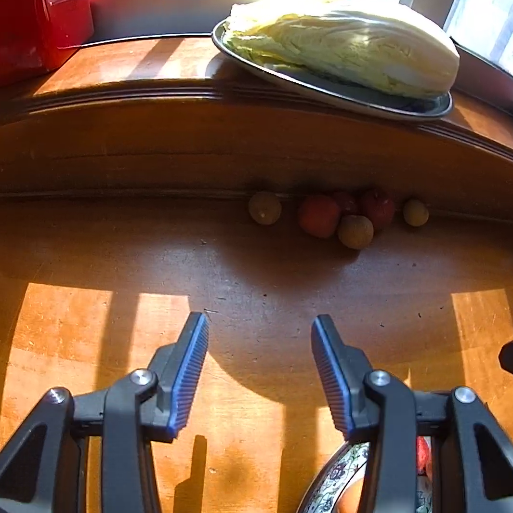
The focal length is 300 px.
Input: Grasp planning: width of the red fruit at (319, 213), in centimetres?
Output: Around 3 centimetres
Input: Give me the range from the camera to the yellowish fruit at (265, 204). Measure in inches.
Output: Around 8 inches
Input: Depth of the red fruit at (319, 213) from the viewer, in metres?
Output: Around 0.21 metres
